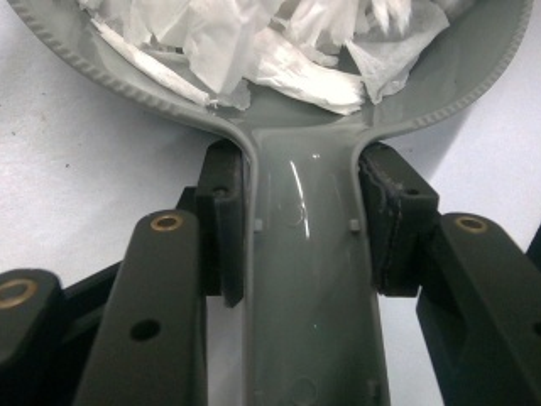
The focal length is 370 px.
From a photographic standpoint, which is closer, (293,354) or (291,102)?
(293,354)

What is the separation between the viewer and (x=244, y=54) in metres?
0.11

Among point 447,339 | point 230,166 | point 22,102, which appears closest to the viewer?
point 447,339

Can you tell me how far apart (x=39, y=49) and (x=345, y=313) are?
122 millimetres

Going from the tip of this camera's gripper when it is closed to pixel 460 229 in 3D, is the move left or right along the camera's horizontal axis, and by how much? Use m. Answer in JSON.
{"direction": "right", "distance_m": 0.033}

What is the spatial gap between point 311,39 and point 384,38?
25 mm

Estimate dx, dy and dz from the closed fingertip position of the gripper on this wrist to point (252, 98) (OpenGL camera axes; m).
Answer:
(-0.011, 0.029, -0.009)

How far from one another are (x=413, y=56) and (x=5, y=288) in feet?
0.41

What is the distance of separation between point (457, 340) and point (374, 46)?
94mm

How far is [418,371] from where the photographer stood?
0.12 meters

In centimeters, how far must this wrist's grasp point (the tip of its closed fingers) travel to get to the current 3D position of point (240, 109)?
3.0

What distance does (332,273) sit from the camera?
84 mm

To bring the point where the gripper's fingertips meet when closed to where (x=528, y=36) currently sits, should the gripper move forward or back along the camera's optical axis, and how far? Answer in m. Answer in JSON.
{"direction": "forward", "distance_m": 0.047}

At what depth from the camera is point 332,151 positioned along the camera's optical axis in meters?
0.10

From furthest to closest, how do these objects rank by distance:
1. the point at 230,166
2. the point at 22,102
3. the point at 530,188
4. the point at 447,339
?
the point at 530,188 > the point at 22,102 > the point at 230,166 > the point at 447,339

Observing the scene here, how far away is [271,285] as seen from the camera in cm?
8.3

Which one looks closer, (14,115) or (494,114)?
(14,115)

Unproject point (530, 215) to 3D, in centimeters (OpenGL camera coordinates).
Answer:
(9.7, -0.5, -13.5)

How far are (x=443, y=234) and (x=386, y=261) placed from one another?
14 millimetres

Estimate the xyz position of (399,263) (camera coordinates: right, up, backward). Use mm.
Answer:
(29, -13, -81)

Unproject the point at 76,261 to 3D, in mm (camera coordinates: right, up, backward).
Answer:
(-55, -17, -105)

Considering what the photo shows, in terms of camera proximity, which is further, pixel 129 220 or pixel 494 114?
pixel 494 114

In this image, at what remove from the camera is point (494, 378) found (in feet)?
0.18

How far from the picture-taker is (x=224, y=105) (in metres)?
0.11

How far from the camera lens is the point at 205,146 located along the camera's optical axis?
11.4 cm

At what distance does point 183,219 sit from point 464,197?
104 millimetres

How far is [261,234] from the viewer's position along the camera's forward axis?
0.09 m
